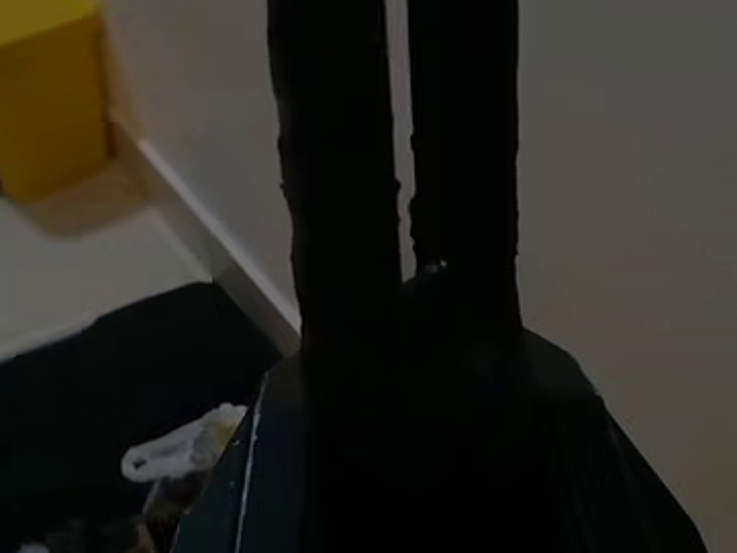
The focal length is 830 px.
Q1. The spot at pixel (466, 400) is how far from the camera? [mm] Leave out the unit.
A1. 75

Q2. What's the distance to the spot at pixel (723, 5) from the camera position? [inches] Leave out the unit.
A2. 14.7

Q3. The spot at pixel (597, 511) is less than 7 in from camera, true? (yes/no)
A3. Yes.

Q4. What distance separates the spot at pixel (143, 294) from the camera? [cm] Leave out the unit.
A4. 104.4

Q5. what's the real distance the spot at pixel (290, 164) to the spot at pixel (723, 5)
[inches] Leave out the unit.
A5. 14.4

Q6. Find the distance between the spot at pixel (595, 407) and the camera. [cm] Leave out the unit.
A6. 8.0

